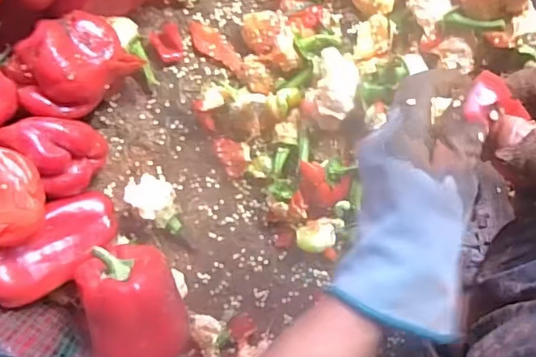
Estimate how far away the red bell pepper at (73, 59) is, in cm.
44.8
